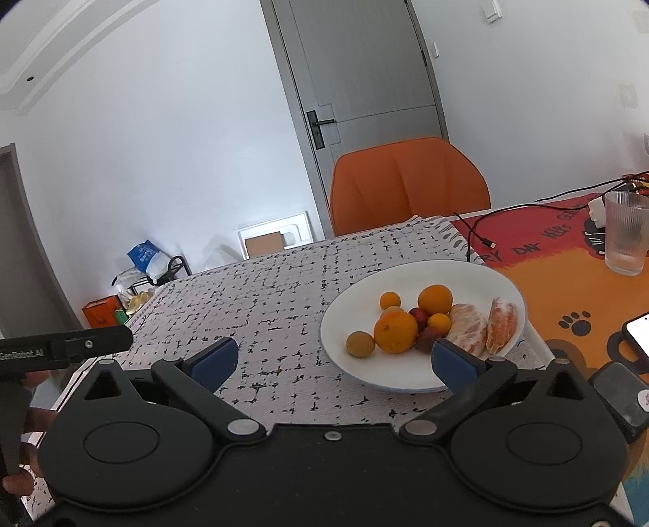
Query: Would you say point (165, 281) lies more than 1000 millimetres from where the camera is?
Result: Yes
Query: How long would a straight line from point (410, 123) to the round white plate @ (479, 276) be in millimeters? A rough figure will do.
Result: ~1590 millimetres
Query: In this image, which is closer: the round white plate @ (479, 276) or point (248, 429)?
Result: Point (248, 429)
Query: Need depth of point (82, 188) from the camera. In millimeters, please. A rough figure will do.
Result: ~1704 millimetres
Query: Along the viewing direction, how far away is point (462, 307) in millimeters? A rough figure will do.
Result: ~294 millimetres
